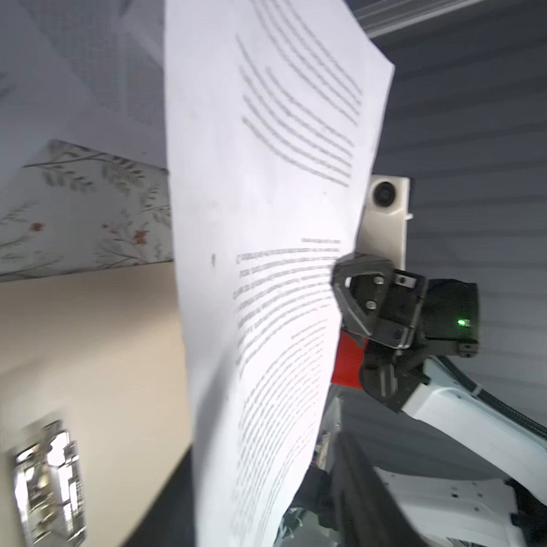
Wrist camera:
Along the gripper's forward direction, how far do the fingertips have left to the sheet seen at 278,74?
6.0 centimetres
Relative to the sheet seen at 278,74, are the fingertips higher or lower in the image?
lower
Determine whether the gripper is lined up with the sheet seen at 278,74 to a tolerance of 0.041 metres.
no
